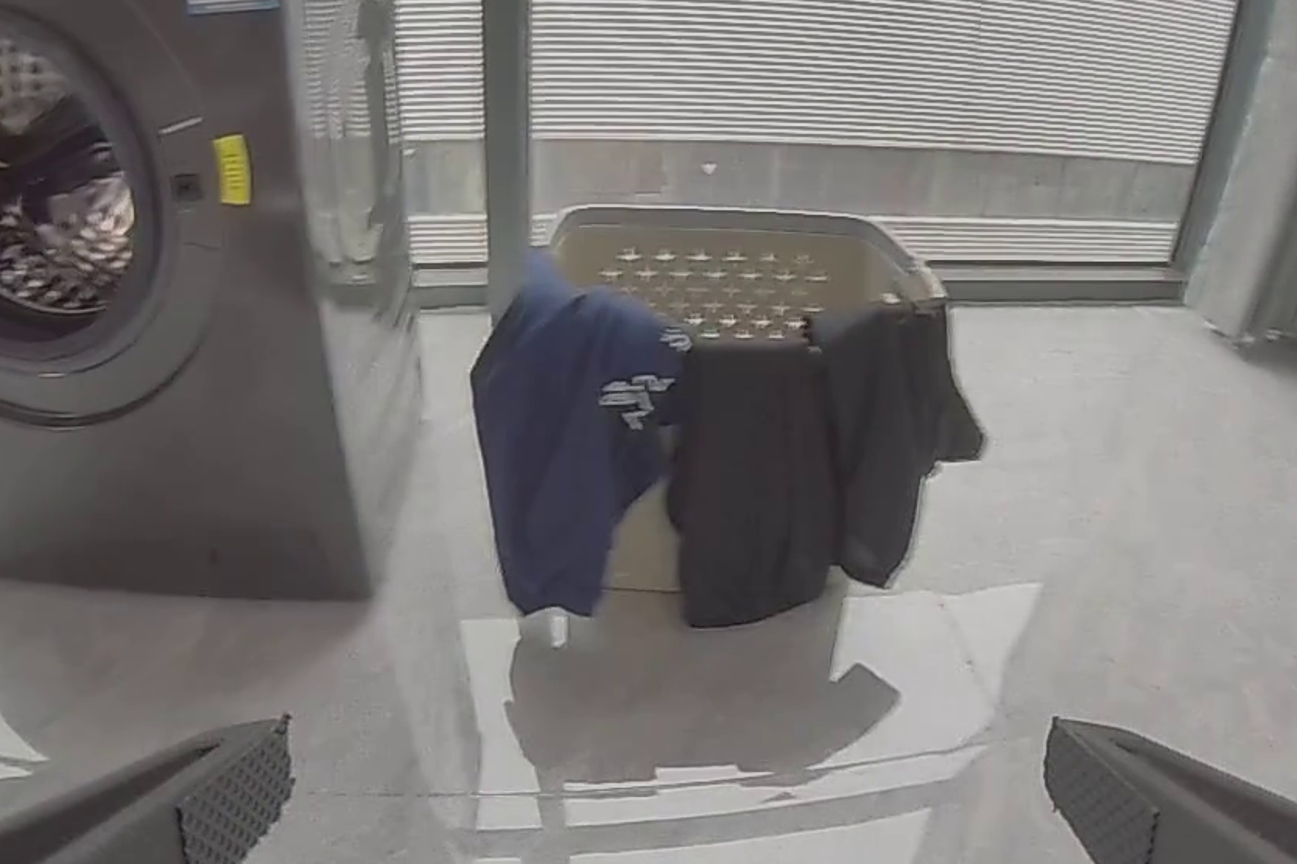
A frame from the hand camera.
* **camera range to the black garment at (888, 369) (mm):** 685
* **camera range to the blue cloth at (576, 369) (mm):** 668
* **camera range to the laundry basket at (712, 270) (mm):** 934
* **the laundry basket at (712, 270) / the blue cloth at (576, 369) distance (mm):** 314
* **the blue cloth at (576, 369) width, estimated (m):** 0.17
